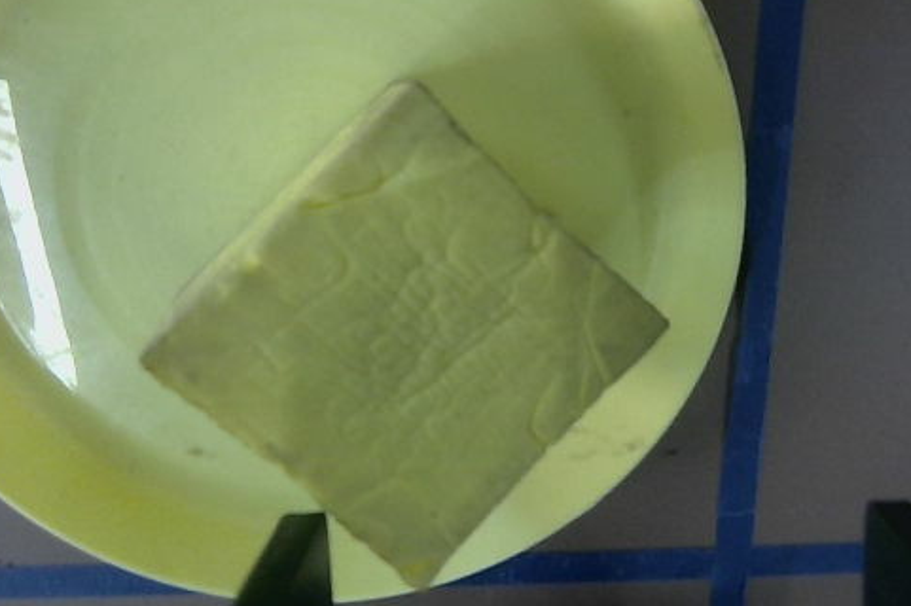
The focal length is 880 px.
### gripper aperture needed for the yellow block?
2.6 in

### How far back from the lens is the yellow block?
6.0 in

